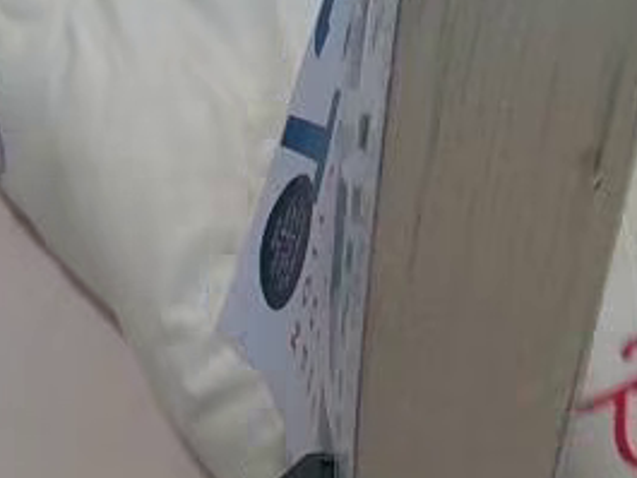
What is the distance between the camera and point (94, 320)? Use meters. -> 0.415
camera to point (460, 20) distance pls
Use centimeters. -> 6.3
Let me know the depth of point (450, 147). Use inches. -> 2.5
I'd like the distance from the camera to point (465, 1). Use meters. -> 0.063
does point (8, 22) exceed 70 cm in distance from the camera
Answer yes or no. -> No
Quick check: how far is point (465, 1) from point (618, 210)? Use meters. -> 0.017
